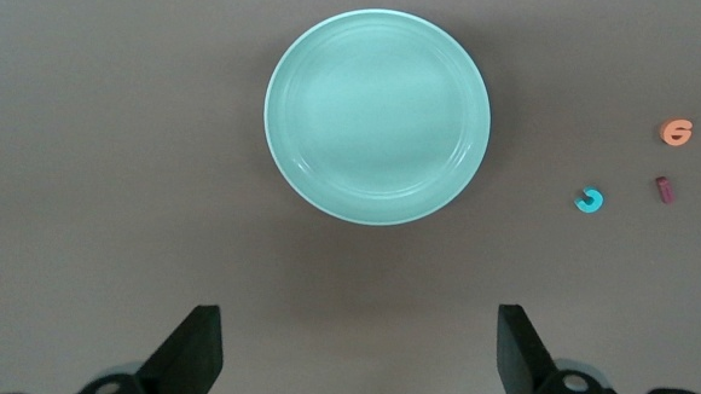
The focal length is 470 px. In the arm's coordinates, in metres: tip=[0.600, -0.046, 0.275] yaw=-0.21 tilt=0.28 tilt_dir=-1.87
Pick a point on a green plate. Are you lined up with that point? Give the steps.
Green plate: at (377, 108)
Spot straight below the gripper: (386, 97)
Error right in the image ≈ -0.008 m
Error up in the image ≈ -0.011 m
Image right, in the arm's axes = (cos(yaw), sin(yaw)) = (cos(-0.21), sin(-0.21)) = (0.978, -0.208)
Image up, in the arm's axes = (-sin(yaw), cos(yaw)) = (0.208, 0.978)
Move = error right × image right + error up × image up = -0.008 × (0.978, -0.208) + (-0.011) × (0.208, 0.978) = (-0.010, -0.009) m
New position = tip + move = (0.600, -0.046) + (-0.010, -0.009) = (0.590, -0.055) m
Length of the move = √((-0.010)² + (-0.009)²) = 0.013 m
Lined up (within 0.02 m)? 0.013 < 0.02, so yes
